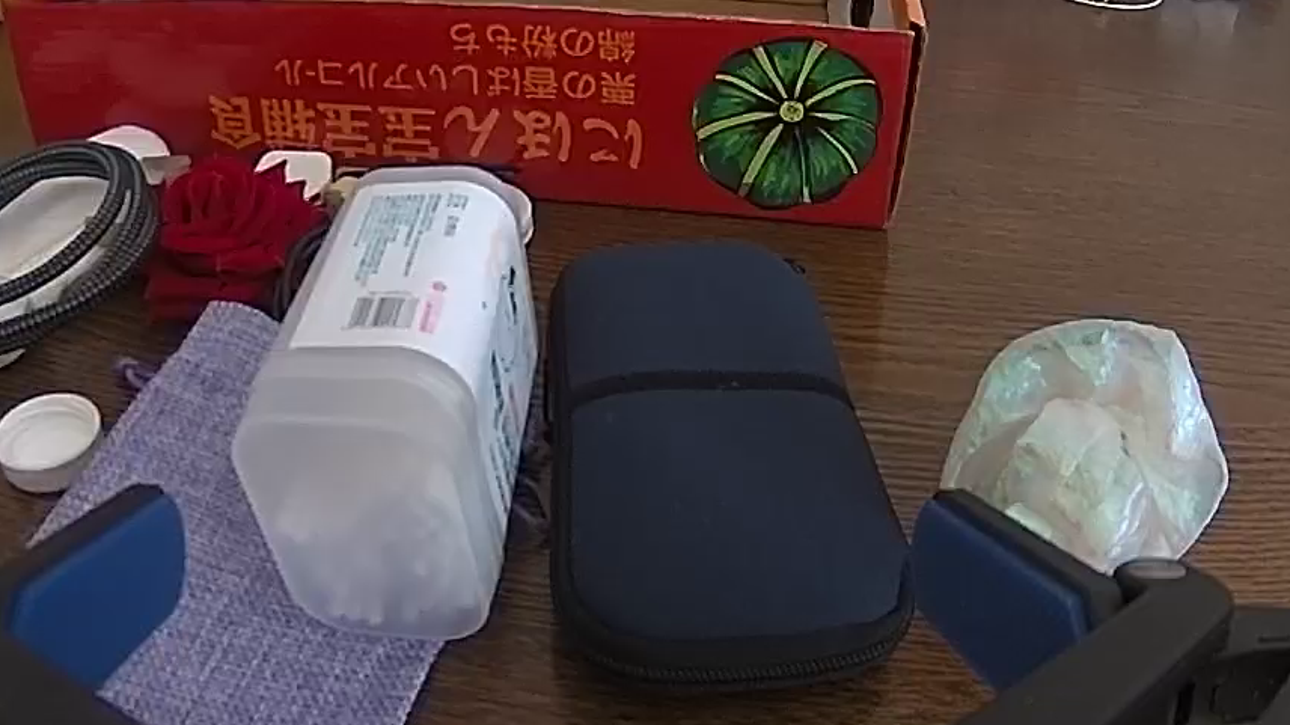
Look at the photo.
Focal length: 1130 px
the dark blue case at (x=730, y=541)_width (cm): 7.0
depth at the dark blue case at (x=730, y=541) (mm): 215
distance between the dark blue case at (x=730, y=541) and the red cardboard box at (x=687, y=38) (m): 0.172
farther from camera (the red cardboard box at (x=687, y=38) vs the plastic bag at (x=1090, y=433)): red cardboard box
